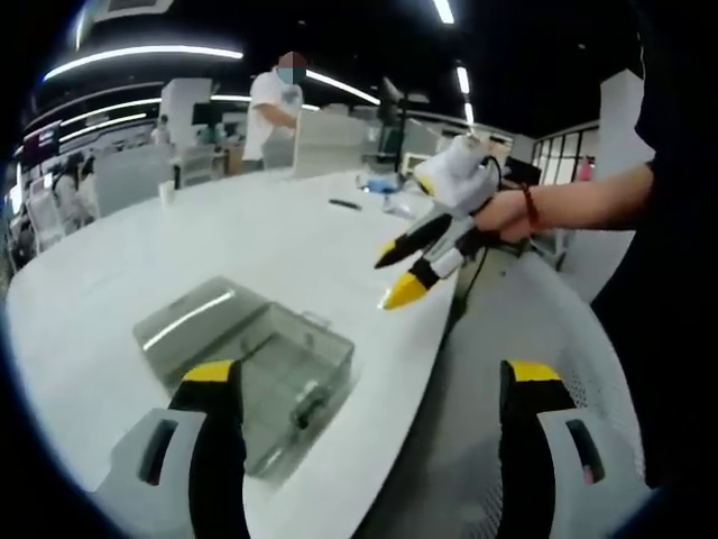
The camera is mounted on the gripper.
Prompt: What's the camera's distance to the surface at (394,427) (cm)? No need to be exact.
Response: 19 cm

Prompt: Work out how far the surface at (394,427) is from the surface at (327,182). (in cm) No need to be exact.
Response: 107 cm

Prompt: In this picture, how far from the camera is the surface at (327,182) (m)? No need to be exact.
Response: 1.09 m

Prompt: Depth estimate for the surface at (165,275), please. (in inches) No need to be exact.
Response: 13 in

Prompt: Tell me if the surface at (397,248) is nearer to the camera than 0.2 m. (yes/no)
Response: no

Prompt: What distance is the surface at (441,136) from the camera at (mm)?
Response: 4986 mm

